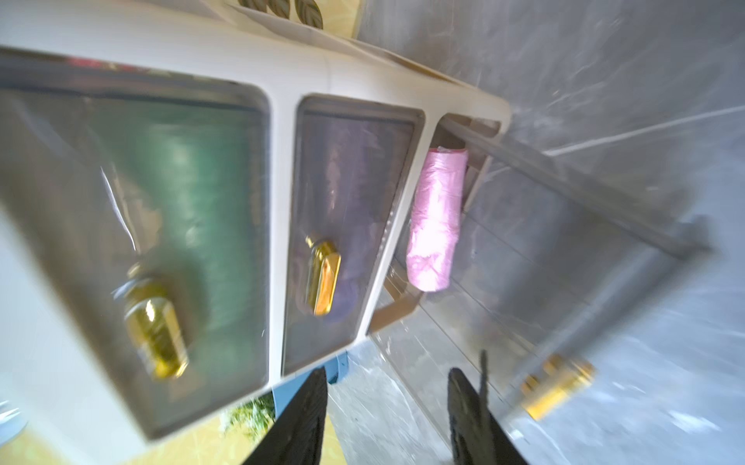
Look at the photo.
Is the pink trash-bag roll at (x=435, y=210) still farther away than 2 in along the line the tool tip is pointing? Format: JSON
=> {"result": true}
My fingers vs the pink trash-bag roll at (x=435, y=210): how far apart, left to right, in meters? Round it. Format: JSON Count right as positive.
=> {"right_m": 0.04}
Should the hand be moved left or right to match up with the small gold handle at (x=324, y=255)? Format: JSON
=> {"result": "left"}
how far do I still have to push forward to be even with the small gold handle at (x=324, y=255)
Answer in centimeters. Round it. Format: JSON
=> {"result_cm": 6}
